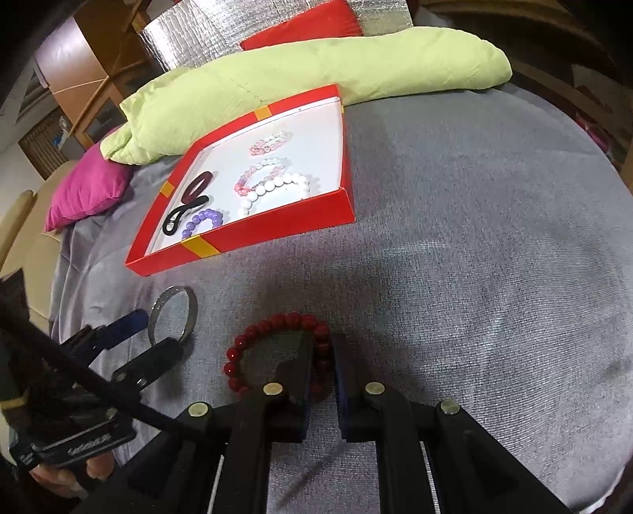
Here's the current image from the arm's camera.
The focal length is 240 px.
Comparing the spot at pixel 476,329 and the spot at pixel 253,147, the more distant object is the spot at pixel 253,147.
The actual distance between the spot at pixel 476,329 and the spot at pixel 377,262 is close to 7 centimeters.
The distance from the camera to the spot at pixel 199,189 minus the distance to the spot at pixel 235,396 comes out to 14 centimeters.
